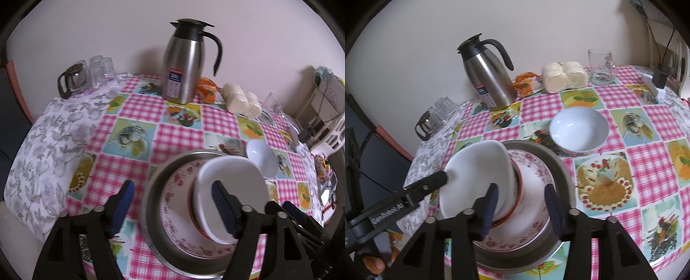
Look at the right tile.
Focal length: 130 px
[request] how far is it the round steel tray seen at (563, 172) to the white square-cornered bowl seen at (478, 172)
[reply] 12.1 cm
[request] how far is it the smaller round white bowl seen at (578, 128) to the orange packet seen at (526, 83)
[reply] 25.8 cm
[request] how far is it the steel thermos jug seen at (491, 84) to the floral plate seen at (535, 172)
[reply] 31.1 cm
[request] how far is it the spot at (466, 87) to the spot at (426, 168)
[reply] 43.7 cm
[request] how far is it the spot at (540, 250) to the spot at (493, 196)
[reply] 11.0 cm
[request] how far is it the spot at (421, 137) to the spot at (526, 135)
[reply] 55.6 cm
